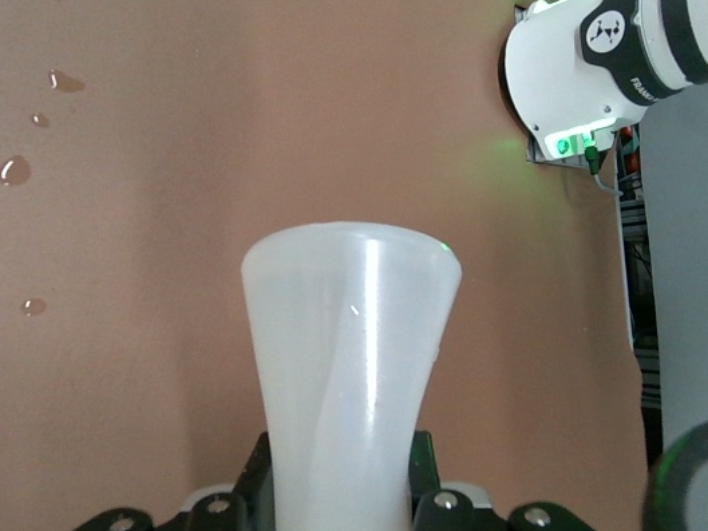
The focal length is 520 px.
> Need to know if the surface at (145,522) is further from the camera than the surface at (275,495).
No.
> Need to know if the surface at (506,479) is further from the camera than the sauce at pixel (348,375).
Yes.
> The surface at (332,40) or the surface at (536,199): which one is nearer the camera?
The surface at (332,40).
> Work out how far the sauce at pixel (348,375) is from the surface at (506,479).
~18 inches.
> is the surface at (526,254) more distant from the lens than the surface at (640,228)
No.
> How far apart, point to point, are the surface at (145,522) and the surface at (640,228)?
~55 inches.
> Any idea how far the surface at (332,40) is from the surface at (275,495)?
~15 inches.
